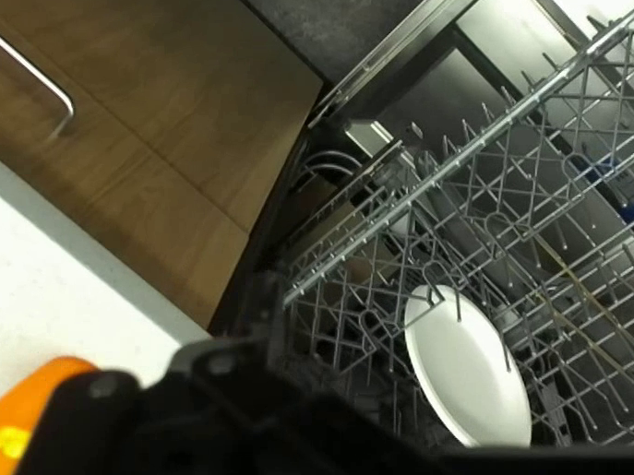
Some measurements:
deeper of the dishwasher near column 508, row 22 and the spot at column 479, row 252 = dishwasher near column 508, row 22
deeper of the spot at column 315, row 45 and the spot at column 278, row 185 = spot at column 315, row 45
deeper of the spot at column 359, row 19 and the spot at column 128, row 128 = spot at column 359, row 19
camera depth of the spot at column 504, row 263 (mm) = 732
